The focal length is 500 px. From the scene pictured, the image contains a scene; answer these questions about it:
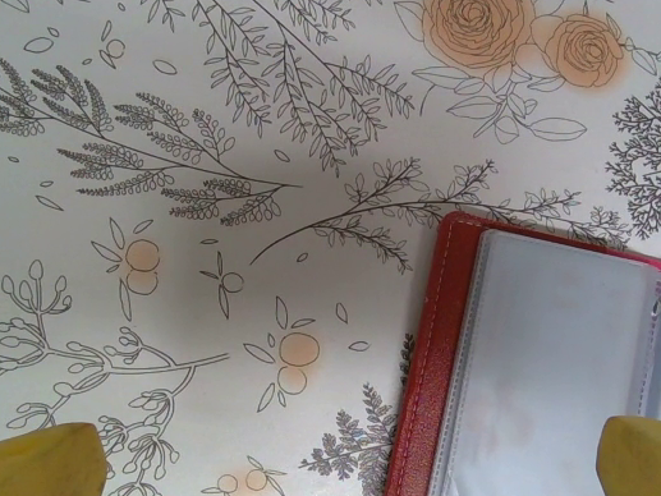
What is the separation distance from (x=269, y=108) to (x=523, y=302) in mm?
105

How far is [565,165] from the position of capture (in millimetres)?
172

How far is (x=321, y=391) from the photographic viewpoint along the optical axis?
16.1cm

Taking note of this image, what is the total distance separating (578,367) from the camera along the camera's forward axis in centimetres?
15.8

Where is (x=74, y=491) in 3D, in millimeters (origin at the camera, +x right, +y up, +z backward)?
(-44, -42, -85)

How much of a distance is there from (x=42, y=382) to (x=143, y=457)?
0.04 m

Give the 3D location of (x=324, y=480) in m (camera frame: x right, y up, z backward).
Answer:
(-0.002, -0.075, -0.159)

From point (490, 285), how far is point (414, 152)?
5.1 centimetres

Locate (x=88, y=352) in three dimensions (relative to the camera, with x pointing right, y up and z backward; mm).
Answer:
(-76, -33, -156)

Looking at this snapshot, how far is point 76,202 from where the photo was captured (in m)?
0.16

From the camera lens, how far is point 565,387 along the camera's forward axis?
157mm

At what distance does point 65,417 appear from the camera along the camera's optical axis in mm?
154

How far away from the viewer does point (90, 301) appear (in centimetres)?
15.7

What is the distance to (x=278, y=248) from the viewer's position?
6.40 inches

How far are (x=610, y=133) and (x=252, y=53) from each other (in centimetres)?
12.8

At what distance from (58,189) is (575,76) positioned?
7.04 inches

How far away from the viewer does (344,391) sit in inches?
6.34
